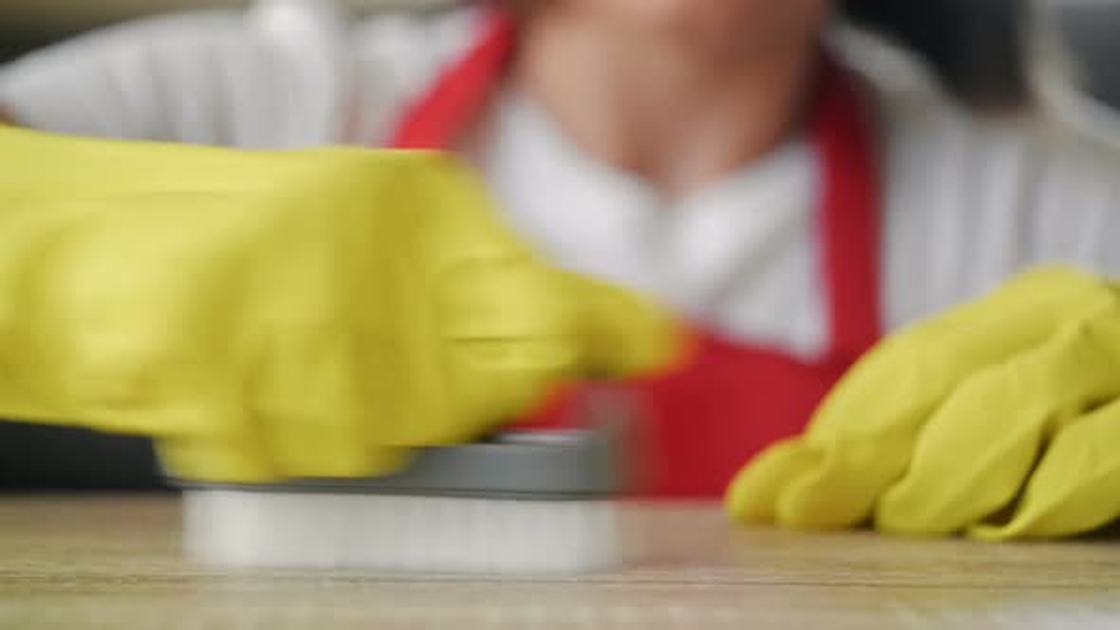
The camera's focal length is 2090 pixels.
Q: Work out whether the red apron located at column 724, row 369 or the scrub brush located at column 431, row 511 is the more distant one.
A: From the camera's viewpoint, the farther of the red apron located at column 724, row 369 and the scrub brush located at column 431, row 511 is the red apron.
